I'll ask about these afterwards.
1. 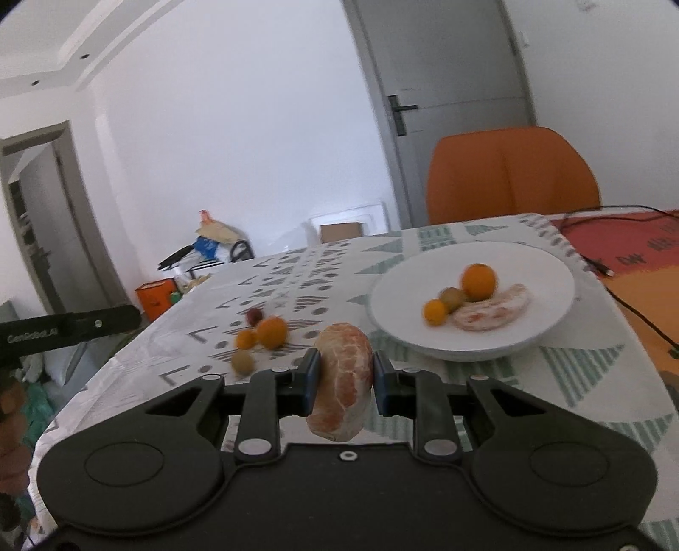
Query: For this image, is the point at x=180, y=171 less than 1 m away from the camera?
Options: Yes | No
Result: No
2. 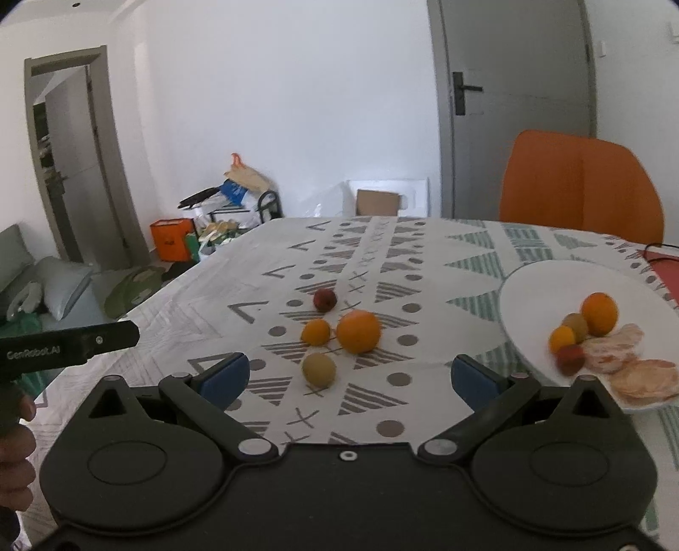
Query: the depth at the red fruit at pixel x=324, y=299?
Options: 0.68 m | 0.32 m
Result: 0.32 m
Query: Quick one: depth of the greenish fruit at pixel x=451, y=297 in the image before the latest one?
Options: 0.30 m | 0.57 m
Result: 0.30 m
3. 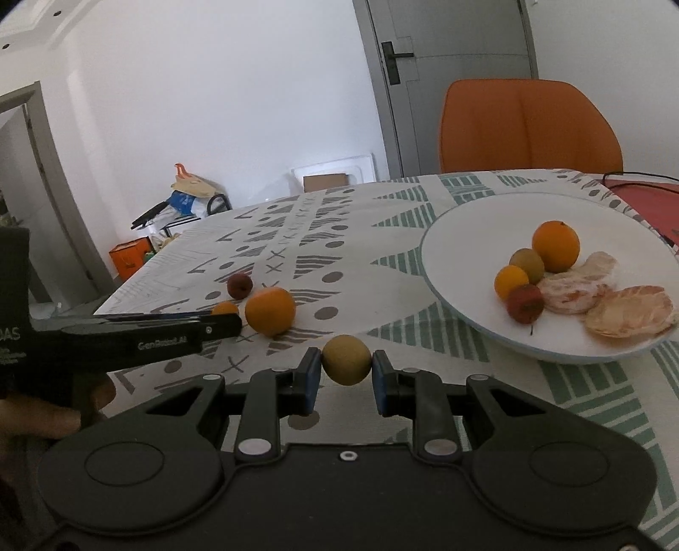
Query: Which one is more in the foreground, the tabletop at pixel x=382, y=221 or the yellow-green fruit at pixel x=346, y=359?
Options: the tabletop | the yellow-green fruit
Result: the yellow-green fruit
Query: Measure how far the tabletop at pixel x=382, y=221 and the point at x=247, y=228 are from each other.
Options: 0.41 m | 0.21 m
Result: 0.21 m
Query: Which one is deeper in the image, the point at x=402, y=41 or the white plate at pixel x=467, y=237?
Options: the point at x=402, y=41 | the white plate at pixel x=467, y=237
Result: the point at x=402, y=41
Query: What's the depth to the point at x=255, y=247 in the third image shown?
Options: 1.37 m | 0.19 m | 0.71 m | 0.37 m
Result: 0.37 m
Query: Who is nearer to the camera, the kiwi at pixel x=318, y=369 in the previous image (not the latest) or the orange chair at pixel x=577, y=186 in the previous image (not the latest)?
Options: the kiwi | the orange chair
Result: the kiwi
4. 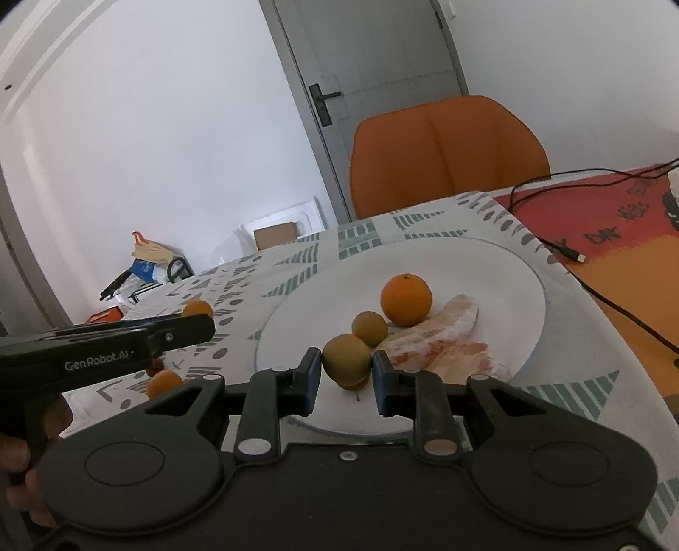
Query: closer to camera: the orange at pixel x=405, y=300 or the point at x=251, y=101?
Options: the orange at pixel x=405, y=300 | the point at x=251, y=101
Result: the orange at pixel x=405, y=300
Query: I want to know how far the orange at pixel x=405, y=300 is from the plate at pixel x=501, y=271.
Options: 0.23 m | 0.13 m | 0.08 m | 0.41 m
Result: 0.08 m
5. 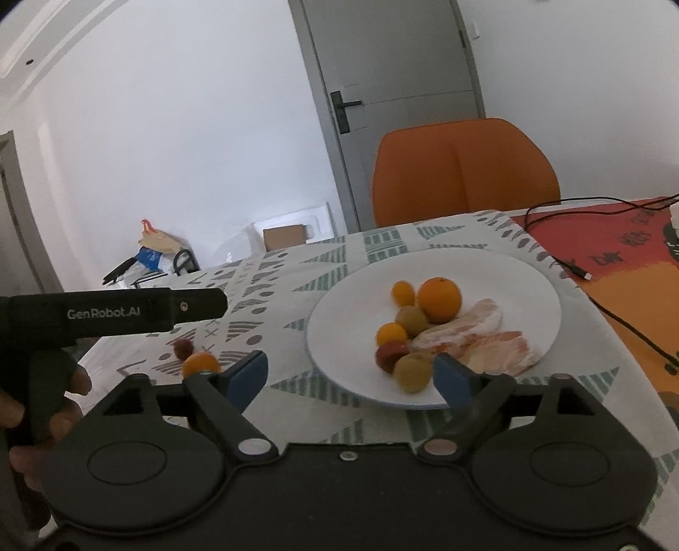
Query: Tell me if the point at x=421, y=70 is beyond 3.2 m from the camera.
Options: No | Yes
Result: No
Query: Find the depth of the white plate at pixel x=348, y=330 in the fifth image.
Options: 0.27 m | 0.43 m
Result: 0.27 m
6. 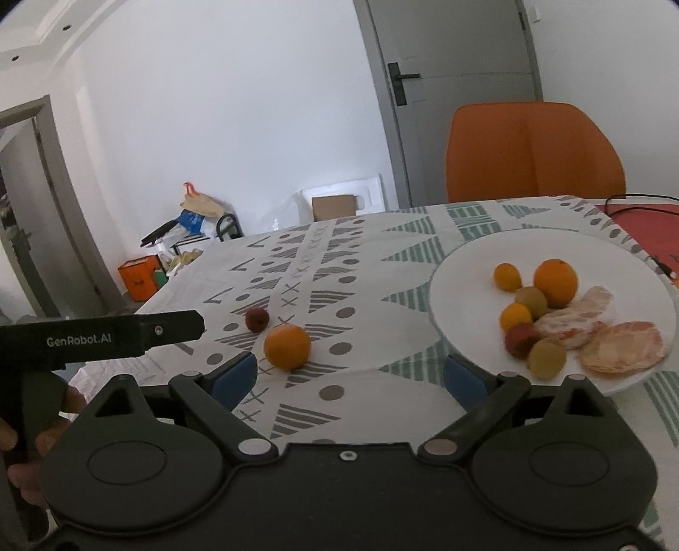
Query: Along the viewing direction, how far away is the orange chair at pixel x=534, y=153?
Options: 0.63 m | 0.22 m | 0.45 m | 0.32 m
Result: 0.63 m
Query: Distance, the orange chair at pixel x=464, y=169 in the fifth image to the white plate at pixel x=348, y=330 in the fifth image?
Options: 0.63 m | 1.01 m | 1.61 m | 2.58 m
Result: 0.63 m
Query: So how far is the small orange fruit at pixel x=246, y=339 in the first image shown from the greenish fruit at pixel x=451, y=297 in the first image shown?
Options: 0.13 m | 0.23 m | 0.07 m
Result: 0.23 m
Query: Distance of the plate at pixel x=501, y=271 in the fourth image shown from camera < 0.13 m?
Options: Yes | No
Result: No
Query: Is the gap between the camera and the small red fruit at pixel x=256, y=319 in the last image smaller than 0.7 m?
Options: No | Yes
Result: Yes
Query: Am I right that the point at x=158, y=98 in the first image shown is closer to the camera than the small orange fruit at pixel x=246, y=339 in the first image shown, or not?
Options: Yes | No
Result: No
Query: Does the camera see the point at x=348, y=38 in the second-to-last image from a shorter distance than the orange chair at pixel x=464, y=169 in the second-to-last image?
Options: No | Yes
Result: No
